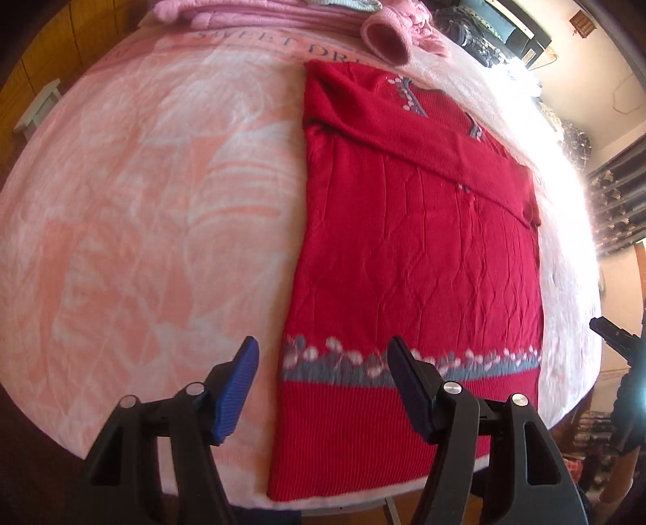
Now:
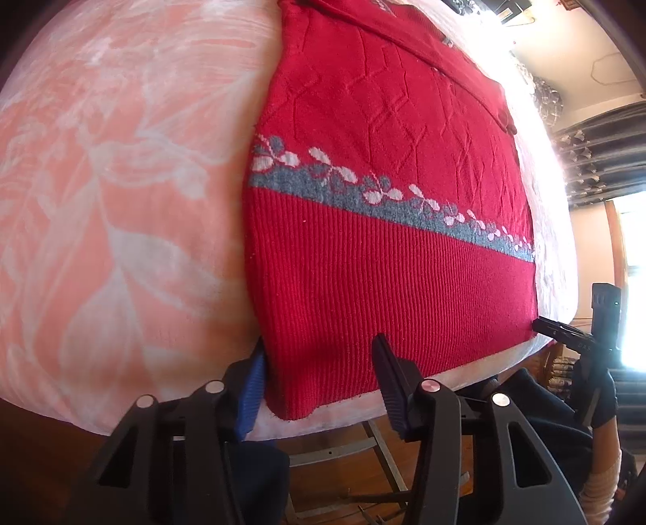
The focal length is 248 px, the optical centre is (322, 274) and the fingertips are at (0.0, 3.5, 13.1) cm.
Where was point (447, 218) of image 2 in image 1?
[442, 368]
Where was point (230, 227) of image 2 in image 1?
[267, 406]
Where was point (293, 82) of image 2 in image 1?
[315, 269]
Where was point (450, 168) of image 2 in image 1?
[455, 318]
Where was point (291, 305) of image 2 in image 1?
[305, 449]
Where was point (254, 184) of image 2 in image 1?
[284, 377]
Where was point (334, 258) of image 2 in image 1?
[339, 419]
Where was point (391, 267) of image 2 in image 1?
[381, 419]
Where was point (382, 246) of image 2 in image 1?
[376, 406]
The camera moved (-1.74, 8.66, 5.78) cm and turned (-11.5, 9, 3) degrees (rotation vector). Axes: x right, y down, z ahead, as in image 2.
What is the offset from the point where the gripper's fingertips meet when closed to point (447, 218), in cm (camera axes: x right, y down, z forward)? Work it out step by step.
Same point in image 1: (442, 368)
Lens distortion: too large to triangulate
Depth by eye ≈ 17.8 cm
Right of the camera ≈ 10.1 cm
Down from the camera ≈ -4.5 cm
From the fingertips = (right, down, depth) - fingertips = (10.1, -4.5, 17.8) - (0.0, 3.5, 13.1) = (10.1, -8.0, 4.7) cm
Would closing now pinch that exact spot? no
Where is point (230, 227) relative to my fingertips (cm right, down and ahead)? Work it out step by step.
Same point in image 1: (267, 406)
Lens distortion: too large to triangulate
Depth by eye ≈ 11.2 cm
Right of the camera ≈ -4.4 cm
Down from the camera ≈ -2.2 cm
From the fingertips = (right, down, depth) - fingertips = (-4.4, -2.2, 11.2) - (0.0, 3.5, 13.1) = (-4.4, -5.7, -1.9) cm
Would closing now pinch that exact spot? no
